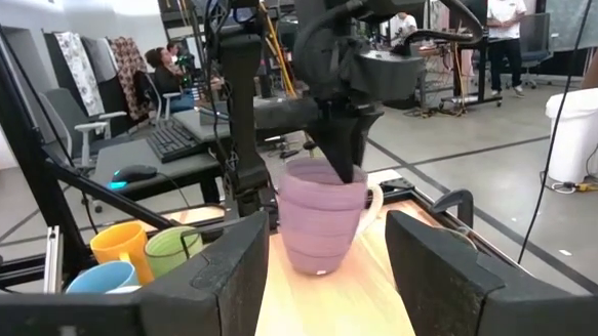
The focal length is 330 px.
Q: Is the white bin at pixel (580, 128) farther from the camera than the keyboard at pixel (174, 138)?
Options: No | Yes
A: Yes
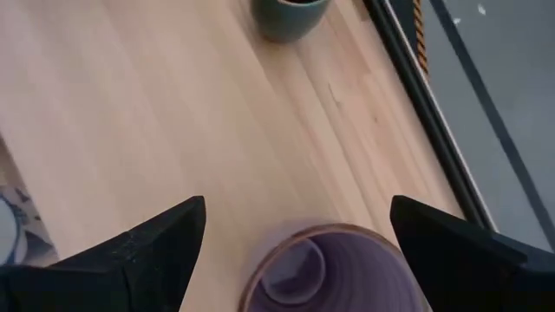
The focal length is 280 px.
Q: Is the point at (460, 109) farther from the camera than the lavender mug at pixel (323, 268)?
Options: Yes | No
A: Yes
